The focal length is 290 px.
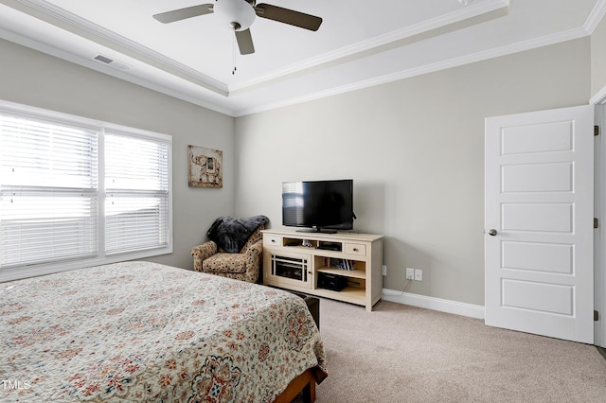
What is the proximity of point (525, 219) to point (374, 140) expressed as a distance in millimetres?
1736

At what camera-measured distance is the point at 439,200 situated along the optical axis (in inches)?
124

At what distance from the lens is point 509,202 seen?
2682mm

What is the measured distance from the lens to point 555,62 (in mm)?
2621

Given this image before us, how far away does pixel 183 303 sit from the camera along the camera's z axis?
5.21 ft

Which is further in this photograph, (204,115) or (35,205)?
(204,115)

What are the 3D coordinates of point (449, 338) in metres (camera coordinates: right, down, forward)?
(1.28, 1.20, 2.54)

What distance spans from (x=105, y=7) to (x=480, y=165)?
146 inches

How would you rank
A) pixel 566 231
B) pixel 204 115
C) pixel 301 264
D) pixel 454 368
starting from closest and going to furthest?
pixel 454 368, pixel 566 231, pixel 301 264, pixel 204 115

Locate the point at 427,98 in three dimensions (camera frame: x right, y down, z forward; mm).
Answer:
(1387, -1145, 3227)

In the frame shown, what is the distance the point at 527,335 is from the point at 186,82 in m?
4.53

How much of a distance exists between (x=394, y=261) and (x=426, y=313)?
638 millimetres

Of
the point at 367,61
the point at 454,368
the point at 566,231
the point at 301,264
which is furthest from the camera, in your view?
the point at 301,264

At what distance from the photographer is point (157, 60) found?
3.25 metres

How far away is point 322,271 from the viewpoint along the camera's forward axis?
355 centimetres

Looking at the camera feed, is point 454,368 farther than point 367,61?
No

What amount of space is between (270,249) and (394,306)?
1695 millimetres

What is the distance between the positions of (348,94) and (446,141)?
1354 mm

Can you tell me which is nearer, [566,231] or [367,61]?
[566,231]

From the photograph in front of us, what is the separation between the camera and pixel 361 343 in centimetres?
246

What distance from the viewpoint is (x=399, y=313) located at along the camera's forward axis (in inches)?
122

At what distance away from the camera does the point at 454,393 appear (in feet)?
6.01

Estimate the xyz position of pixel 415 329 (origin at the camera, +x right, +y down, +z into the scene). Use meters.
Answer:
(1.06, 1.21, 2.72)
